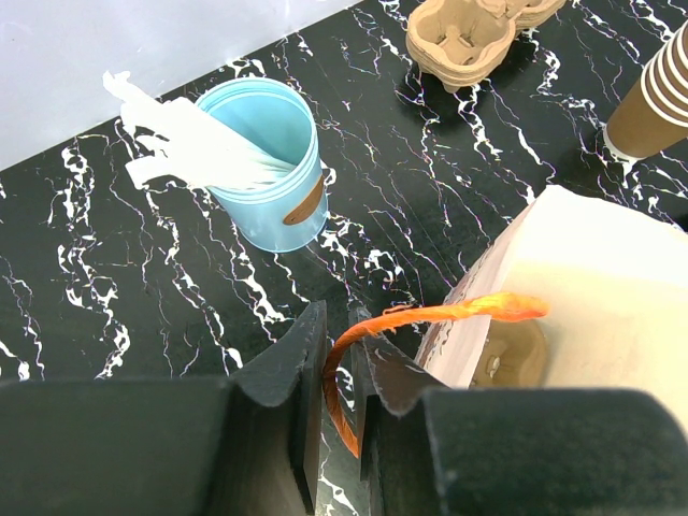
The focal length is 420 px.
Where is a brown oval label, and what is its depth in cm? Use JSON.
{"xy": [302, 212], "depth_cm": 38.5}
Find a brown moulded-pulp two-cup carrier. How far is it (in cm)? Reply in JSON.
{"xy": [459, 40], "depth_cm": 50.2}
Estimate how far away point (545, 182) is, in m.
0.480
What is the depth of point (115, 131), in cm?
51.2
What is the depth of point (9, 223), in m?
0.483
